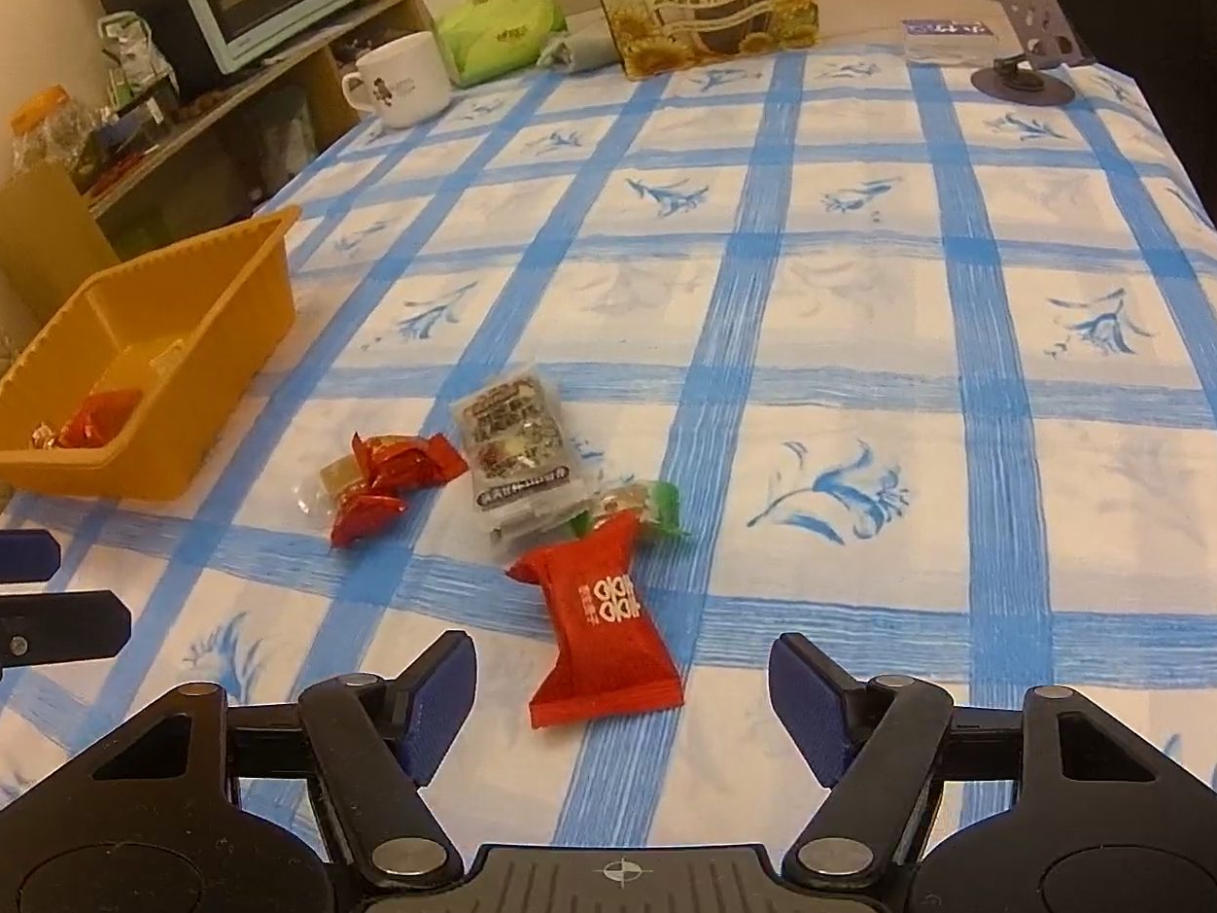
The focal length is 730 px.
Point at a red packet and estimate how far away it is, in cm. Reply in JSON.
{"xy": [614, 666], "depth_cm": 21.9}
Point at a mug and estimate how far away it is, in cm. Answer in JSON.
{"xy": [399, 83], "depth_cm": 62.0}
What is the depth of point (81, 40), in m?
0.92
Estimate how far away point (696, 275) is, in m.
0.37
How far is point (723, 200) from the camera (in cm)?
41.2
